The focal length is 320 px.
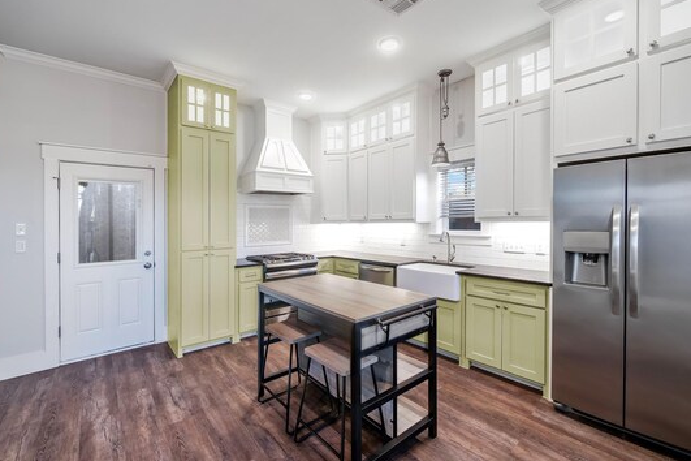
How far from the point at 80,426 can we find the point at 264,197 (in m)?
3.03

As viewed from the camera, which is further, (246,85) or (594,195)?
(246,85)

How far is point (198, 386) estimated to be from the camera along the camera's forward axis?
2.83 m

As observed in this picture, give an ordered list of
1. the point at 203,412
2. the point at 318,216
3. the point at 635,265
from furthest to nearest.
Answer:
the point at 318,216 > the point at 203,412 > the point at 635,265

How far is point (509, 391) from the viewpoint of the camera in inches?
108

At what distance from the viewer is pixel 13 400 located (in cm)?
259

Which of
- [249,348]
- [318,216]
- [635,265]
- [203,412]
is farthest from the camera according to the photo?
[318,216]

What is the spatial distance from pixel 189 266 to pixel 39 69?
2.37 m

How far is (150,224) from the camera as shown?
144 inches

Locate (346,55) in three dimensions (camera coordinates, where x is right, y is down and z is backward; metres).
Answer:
(0.01, -1.74, -3.10)

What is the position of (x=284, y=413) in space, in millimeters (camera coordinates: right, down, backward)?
(-461, 1358, -2452)

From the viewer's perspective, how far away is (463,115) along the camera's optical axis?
3655 millimetres

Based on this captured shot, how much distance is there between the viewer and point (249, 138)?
4452 mm

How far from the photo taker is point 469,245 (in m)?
3.69

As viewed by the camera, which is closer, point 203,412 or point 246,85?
point 203,412

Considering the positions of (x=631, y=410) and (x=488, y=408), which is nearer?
(x=631, y=410)

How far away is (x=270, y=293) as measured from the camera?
2.44m

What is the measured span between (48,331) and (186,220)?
1624 mm

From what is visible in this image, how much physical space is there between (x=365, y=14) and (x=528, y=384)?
10.8 feet

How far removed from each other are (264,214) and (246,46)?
7.48ft

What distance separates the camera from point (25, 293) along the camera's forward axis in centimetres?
301

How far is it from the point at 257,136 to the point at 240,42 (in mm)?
1655

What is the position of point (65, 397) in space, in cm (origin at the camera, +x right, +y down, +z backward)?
(-228, 135, -264)
